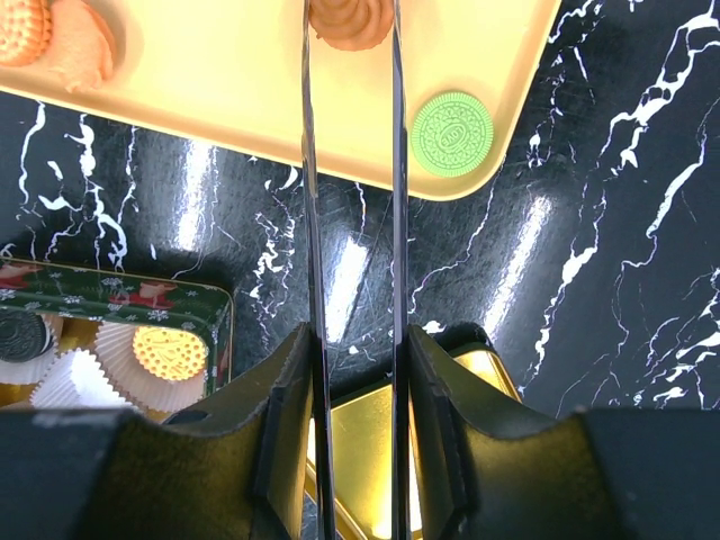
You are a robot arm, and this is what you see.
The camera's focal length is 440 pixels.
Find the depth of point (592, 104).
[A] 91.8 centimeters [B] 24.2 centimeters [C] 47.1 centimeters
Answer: [B]
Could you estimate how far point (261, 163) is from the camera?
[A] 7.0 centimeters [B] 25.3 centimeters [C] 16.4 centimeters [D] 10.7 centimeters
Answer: [B]
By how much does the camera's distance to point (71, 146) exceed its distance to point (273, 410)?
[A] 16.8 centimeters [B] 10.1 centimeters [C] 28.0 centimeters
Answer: [A]
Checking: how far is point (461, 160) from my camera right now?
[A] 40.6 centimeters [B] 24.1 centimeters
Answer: [B]
